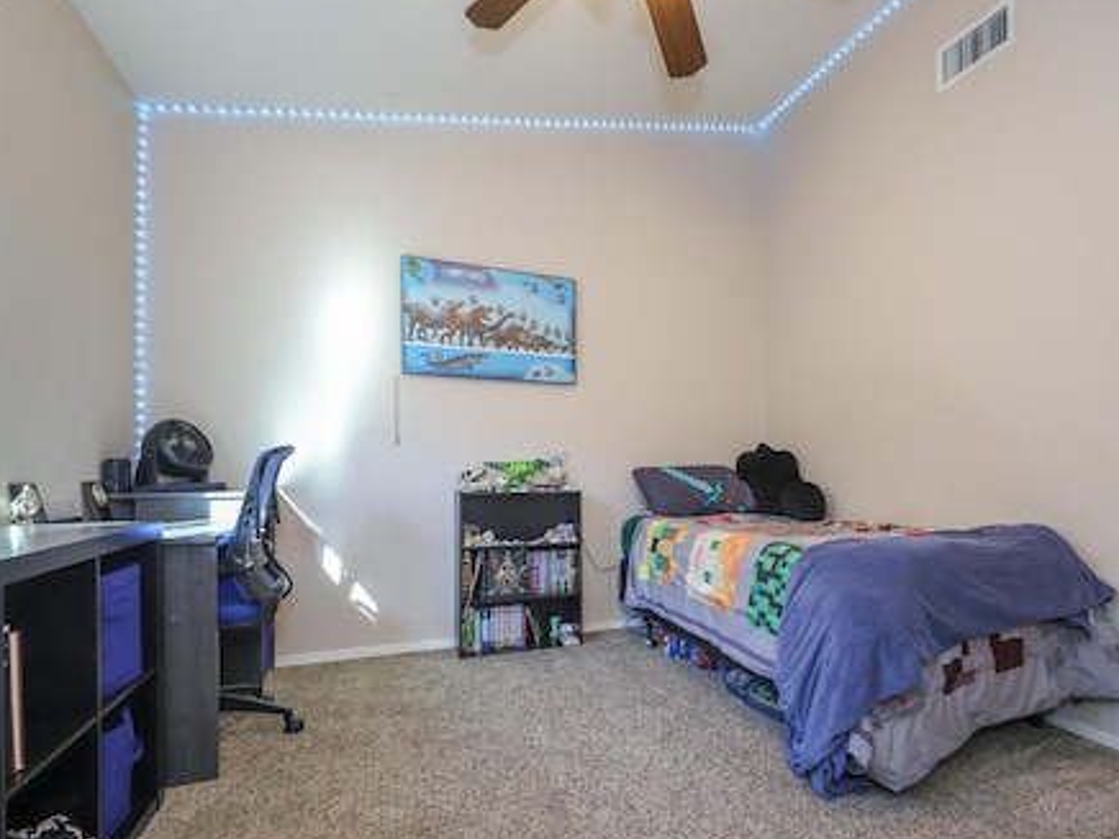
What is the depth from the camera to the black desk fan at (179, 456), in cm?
273.8
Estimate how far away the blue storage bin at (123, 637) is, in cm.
164.9
